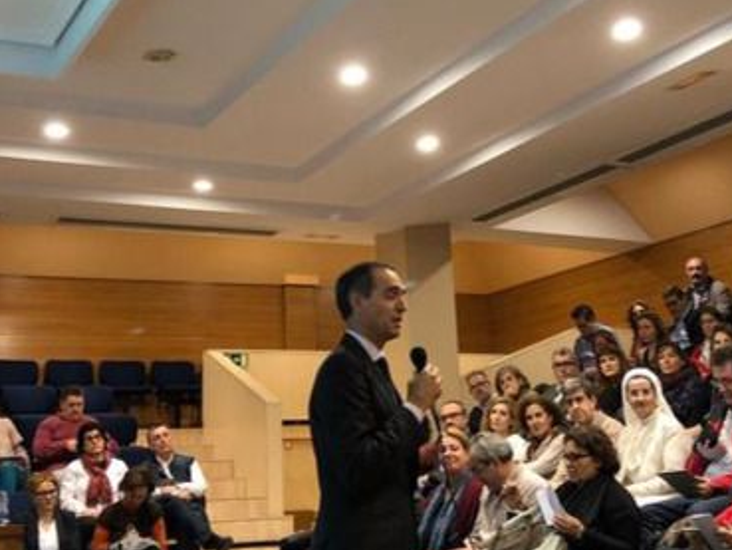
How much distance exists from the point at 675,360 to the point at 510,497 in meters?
1.73

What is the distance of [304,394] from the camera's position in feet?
30.3

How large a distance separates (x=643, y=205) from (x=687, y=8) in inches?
198

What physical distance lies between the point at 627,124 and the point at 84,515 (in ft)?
12.4

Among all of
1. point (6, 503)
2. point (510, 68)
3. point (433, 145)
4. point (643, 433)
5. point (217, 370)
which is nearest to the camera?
point (6, 503)

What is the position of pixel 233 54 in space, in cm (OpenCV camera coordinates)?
(-69, -115, 591)

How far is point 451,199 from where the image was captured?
817 centimetres

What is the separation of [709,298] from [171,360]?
545cm

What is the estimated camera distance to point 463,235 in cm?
925

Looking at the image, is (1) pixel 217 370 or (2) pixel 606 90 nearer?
(2) pixel 606 90

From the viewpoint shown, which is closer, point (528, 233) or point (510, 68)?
point (510, 68)

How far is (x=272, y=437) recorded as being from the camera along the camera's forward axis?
7.68m

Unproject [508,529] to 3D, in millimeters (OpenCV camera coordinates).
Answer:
(482, 856, 3748)

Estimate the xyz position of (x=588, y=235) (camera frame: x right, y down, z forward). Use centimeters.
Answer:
(198, -35, 997)

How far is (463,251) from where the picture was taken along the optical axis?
40.3ft

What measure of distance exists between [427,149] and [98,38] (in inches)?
94.1

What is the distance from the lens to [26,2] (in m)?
5.50

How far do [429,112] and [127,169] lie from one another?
6.91ft

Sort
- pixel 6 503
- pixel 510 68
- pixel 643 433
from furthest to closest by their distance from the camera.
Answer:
1. pixel 510 68
2. pixel 643 433
3. pixel 6 503

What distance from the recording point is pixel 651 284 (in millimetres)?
10185

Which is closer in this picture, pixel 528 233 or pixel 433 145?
pixel 433 145

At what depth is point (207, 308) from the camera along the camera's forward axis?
36.2 ft

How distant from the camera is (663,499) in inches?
167
